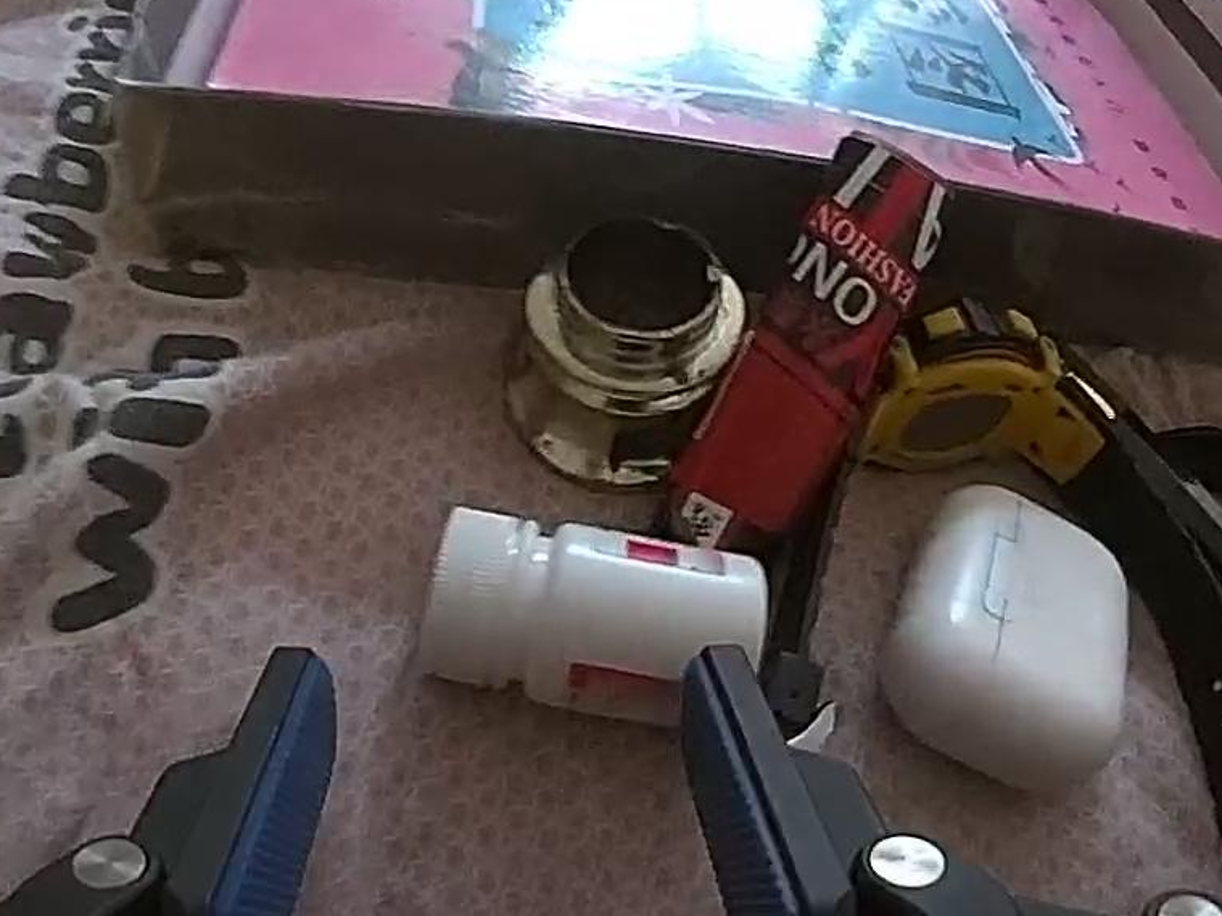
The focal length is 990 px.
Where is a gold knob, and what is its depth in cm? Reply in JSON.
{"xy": [631, 358], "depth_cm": 15.5}
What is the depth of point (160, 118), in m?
0.158
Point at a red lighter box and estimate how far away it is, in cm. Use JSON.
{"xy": [825, 342], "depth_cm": 15.5}
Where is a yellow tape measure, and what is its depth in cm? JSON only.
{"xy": [970, 390], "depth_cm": 16.8}
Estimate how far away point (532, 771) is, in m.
0.138
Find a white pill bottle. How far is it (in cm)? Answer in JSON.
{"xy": [607, 607], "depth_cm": 13.2}
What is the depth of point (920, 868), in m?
0.073
